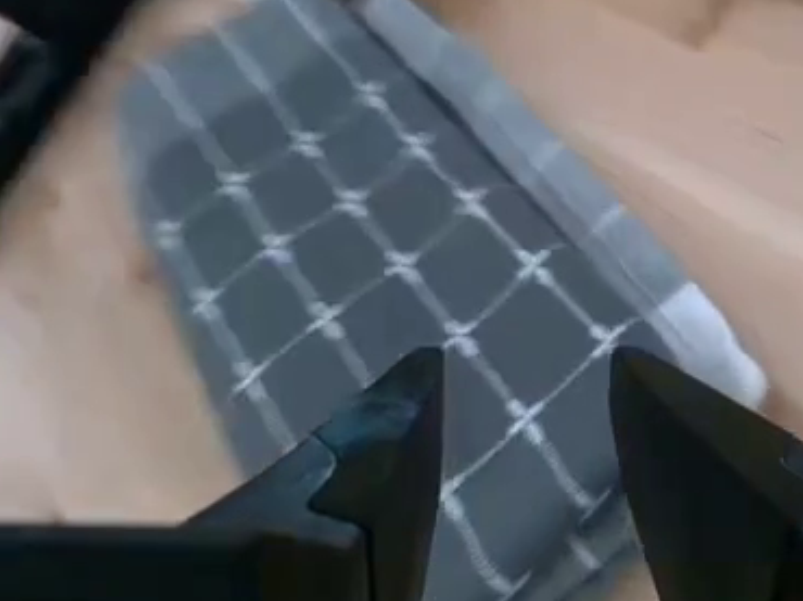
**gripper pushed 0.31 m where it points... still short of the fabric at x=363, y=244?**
no

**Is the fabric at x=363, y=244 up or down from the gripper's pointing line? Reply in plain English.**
For pointing at the fabric at x=363, y=244, the required vertical shift in the gripper's own frame is down.

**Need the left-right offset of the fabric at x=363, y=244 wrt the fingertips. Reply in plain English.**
The left/right displacement of the fabric at x=363, y=244 relative to the tool tip is 0.047 m to the left.

